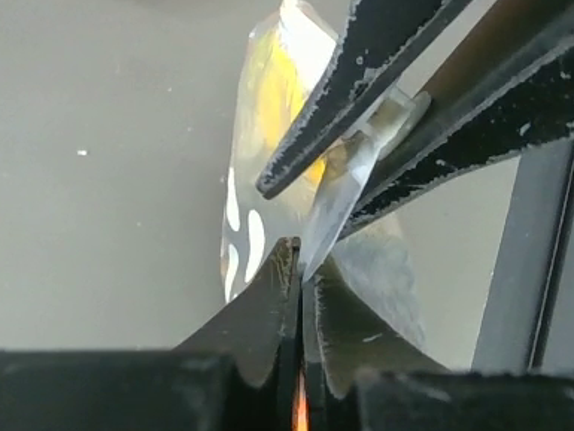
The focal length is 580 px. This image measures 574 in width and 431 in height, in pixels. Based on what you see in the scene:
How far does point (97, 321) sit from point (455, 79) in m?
0.369

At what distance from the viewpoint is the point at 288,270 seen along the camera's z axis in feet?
0.398

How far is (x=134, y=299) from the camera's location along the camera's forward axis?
0.407m

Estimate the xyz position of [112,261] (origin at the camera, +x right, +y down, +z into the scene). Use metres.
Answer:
(-0.122, 0.032, 0.412)

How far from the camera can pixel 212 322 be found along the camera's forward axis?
0.094 meters

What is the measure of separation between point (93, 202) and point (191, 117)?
93mm

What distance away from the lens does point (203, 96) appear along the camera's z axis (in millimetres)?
423

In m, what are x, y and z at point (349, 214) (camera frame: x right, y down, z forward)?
(0.012, 0.000, 0.111)

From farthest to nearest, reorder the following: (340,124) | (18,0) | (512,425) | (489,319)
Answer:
(18,0) > (489,319) > (340,124) > (512,425)

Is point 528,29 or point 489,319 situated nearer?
point 528,29

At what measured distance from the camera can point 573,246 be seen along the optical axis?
37.8cm

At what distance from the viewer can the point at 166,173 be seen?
41.7 cm

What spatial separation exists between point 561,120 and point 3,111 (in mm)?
445

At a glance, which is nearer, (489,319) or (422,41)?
(422,41)

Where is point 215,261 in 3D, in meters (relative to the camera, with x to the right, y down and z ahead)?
(-0.049, 0.031, 0.405)

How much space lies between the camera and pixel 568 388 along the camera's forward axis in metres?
0.033

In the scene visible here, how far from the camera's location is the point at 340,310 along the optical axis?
0.098 meters

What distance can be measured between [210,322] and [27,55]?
0.419 m

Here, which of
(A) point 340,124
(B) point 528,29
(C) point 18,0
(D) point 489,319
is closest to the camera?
(B) point 528,29

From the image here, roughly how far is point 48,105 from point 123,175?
83 mm

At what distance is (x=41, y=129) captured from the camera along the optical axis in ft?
1.419

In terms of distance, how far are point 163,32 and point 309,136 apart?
0.368 meters

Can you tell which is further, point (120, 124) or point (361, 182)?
point (120, 124)
